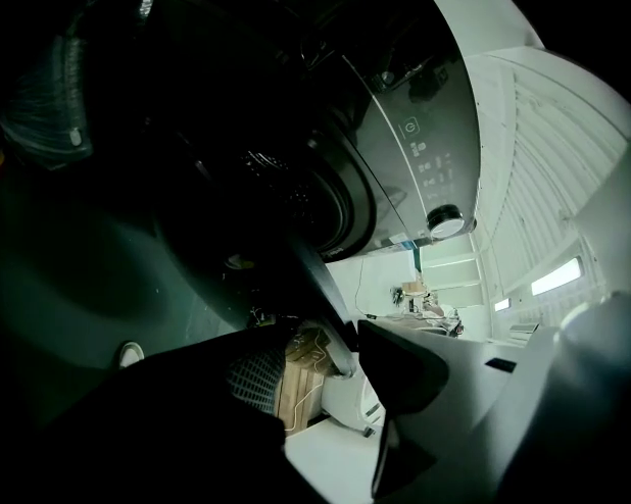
Measure the straight-line distance from point <311, 140> to point <348, 282>. Give it in cm. A rough figure will do. Leave out the unit.
Answer:
197
Can you tell how far point <453, 222> is from the camera? Give it in cm. A rough figure will do. Leave out the unit.
Answer:
21
Checking: how far is point <311, 140> from my camera right now? Give it in cm. A rough figure will do. Leave out the unit.
Answer:
14
which of point <359, 219> and point <354, 149> does the camera see from farther away
Answer:
point <359, 219>
When you look at this photo, can you tell me which of the two, point <323, 144> or point <320, 178>, is positioned farther away from the camera that took it?
Answer:
point <320, 178>
